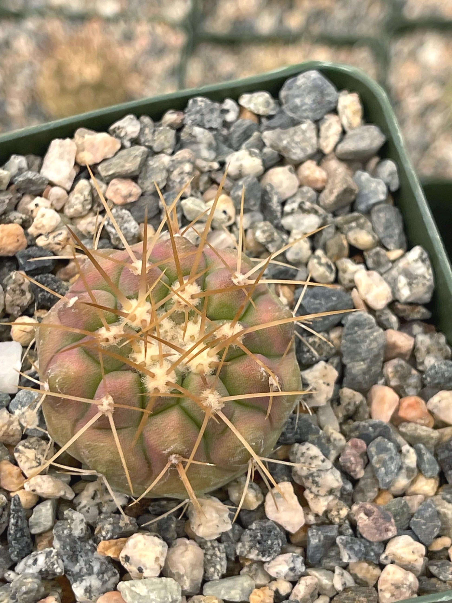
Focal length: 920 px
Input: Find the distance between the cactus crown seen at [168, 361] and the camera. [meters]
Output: 0.116 m
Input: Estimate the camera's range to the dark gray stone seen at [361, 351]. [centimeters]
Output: 14.9 cm
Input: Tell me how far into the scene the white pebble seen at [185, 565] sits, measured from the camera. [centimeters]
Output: 13.2 cm
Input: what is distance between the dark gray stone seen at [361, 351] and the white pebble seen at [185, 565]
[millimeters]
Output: 44 mm
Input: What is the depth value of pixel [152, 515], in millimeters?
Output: 137 mm
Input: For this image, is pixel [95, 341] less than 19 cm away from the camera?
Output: yes
